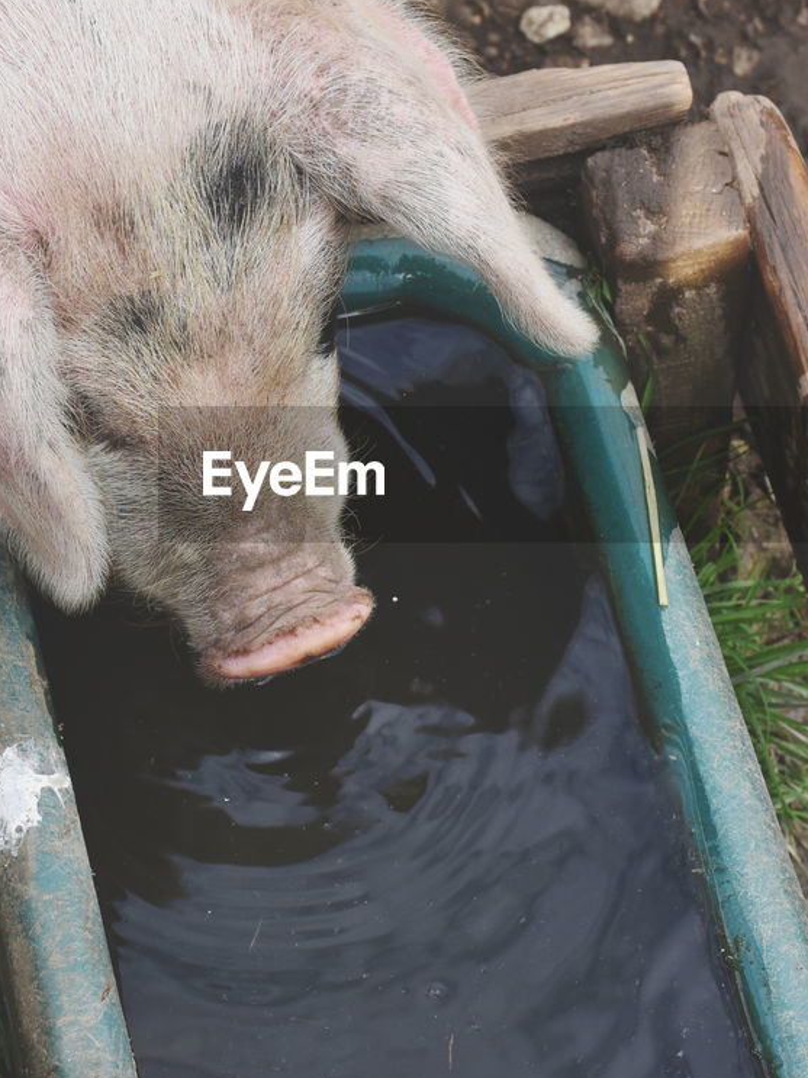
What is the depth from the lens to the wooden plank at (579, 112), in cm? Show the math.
Edges: (479, 125), (691, 83)
Physical size across the line of sight ~ 32.8 cm
Apparent size = sqrt((691 - 479)**2 + (125 - 83)**2) = 216 px
Focal length ~ 1620 px
Distance = focal length * physical size / apparent size = 1620 * 32.8 / 216 = 246.0 cm
